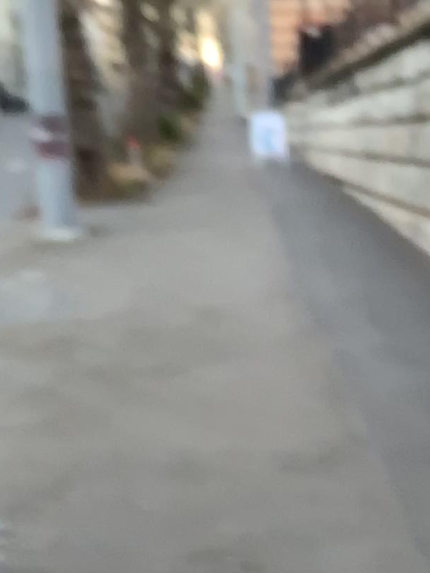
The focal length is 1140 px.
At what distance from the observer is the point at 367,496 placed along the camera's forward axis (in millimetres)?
4066

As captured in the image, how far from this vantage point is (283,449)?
15.2 feet

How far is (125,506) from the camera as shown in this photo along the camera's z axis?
13.6ft

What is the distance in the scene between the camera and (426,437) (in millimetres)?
4654
